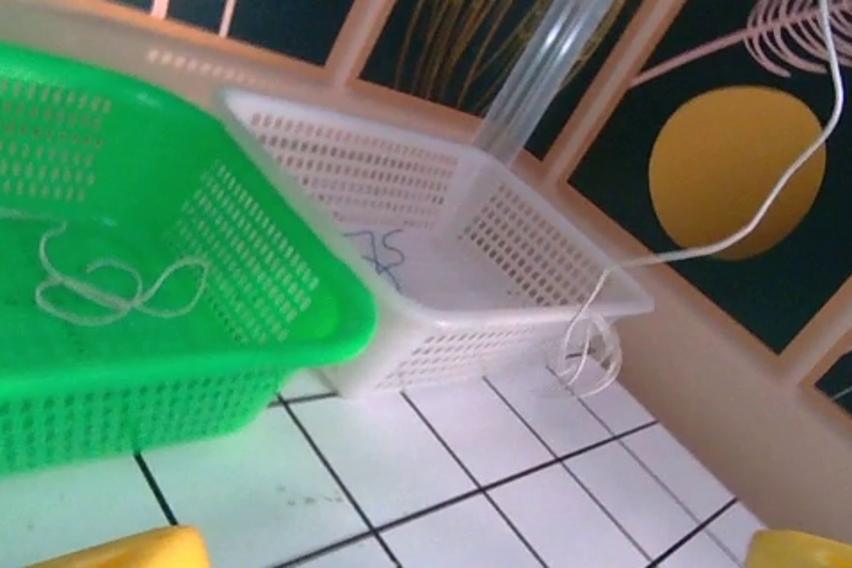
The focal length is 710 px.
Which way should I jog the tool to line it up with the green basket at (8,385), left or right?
Left.

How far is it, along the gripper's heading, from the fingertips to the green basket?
That'd be 11.5 cm.

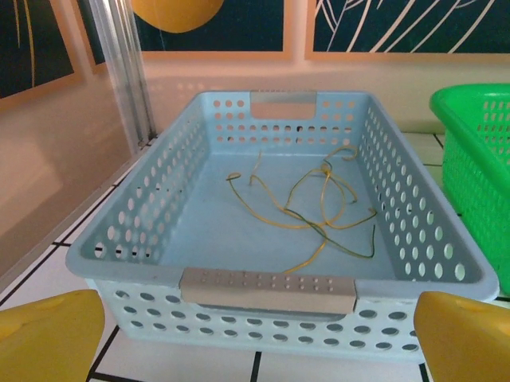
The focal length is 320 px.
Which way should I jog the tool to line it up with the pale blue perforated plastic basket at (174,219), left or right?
Left.

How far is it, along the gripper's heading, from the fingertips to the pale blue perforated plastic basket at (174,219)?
That'd be 18.0 cm.

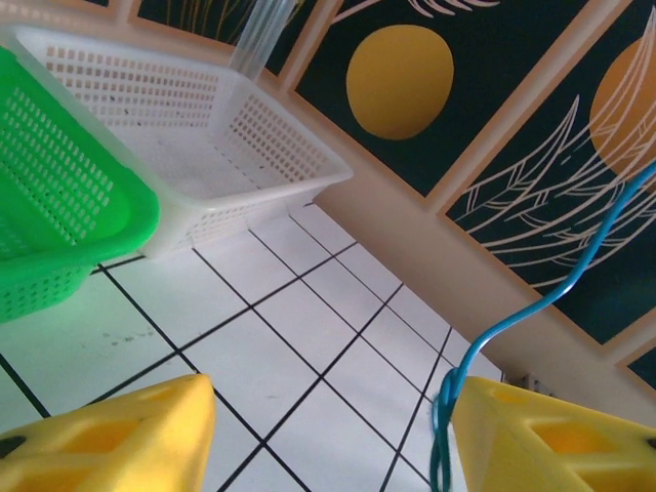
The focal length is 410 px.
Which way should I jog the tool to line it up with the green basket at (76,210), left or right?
Left.

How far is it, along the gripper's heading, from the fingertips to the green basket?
That'd be 23.1 cm.

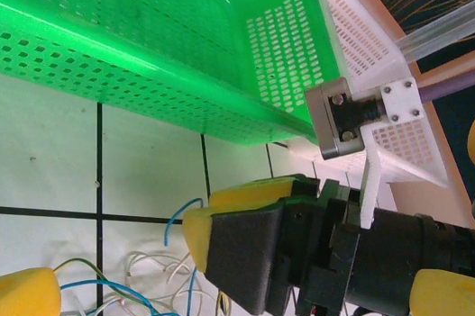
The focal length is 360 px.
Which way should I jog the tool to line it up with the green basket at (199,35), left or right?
Left.

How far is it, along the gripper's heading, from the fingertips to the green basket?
That'd be 31.1 cm.

